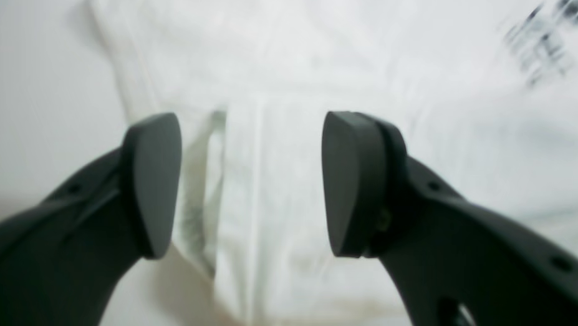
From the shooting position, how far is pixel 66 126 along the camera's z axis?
0.754 feet

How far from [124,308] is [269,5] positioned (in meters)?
0.230

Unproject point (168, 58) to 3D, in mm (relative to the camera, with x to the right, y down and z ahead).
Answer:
(-88, -76, 238)

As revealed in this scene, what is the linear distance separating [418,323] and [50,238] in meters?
0.083

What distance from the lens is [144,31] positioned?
24.1 centimetres

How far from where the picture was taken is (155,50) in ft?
0.785

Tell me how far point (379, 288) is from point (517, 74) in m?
0.168

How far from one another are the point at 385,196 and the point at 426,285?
0.022 meters

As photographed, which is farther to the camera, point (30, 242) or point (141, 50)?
point (141, 50)

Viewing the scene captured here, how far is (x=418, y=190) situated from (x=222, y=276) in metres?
0.166

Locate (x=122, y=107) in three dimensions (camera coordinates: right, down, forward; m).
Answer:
(-0.120, -0.040, 0.233)

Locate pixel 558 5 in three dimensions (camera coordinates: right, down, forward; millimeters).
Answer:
(184, -108, 242)

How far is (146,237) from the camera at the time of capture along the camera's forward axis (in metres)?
0.089

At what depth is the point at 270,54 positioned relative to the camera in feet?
0.783

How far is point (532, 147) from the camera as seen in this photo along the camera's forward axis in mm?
229

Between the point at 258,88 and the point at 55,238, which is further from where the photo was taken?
the point at 258,88

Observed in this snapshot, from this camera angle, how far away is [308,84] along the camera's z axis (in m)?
0.236

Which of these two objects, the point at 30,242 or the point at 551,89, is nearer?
the point at 30,242

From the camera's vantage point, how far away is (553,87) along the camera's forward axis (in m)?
0.234

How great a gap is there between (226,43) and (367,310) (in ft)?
0.664

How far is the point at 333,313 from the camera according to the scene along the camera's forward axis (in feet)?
0.710
